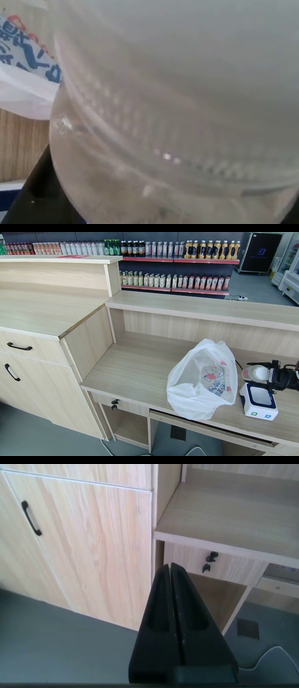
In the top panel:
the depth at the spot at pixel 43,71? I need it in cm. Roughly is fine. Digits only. 23
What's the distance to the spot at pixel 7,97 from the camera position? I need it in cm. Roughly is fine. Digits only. 15
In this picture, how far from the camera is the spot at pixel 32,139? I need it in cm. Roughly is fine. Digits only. 21
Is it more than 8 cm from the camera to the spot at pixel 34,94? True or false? True
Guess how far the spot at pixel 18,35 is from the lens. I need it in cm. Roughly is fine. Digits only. 22
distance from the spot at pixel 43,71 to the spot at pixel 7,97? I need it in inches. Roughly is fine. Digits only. 3
